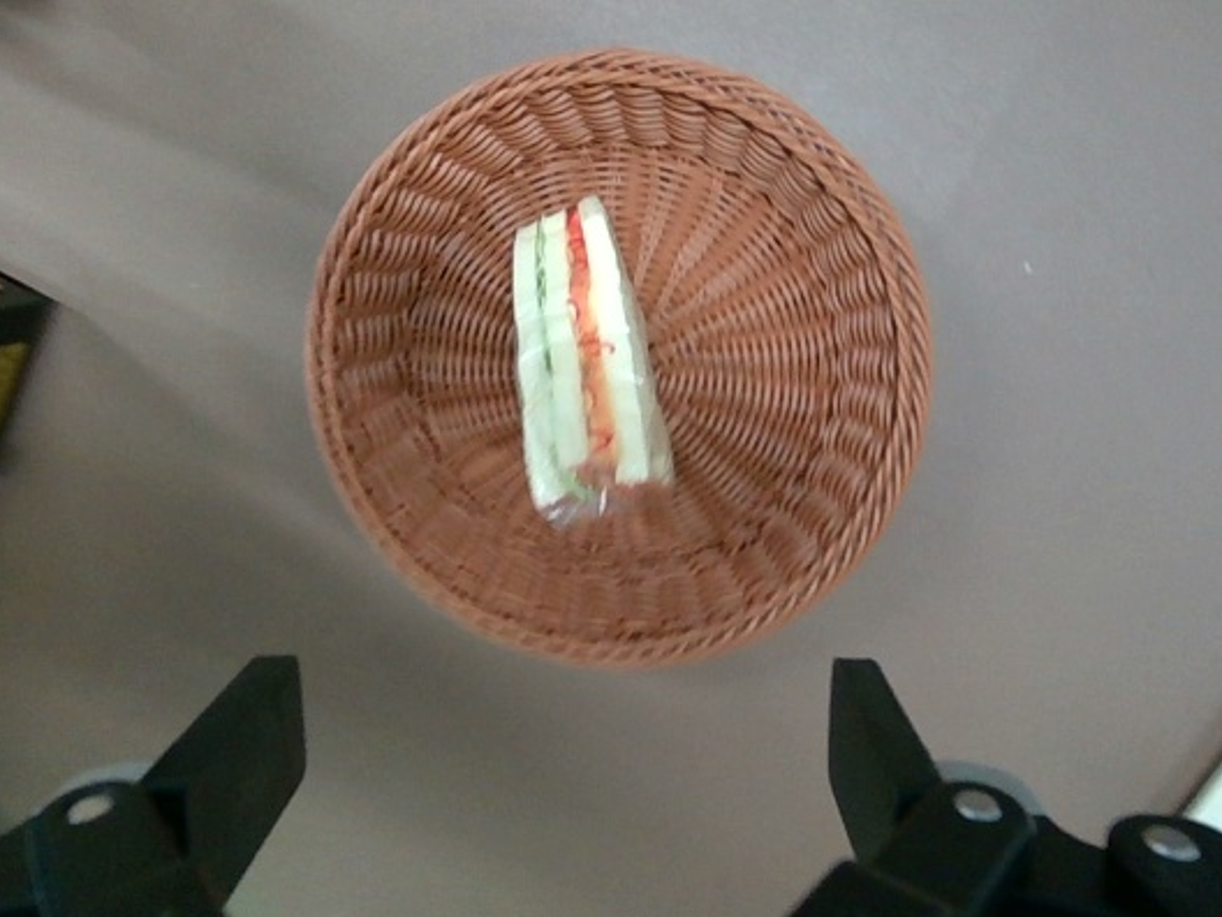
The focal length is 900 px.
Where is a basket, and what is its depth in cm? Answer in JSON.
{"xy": [797, 316], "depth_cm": 44.7}
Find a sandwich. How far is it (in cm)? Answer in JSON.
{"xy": [584, 362], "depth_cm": 37.6}
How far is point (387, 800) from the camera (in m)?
0.533
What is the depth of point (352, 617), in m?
0.509
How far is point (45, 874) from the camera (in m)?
0.093
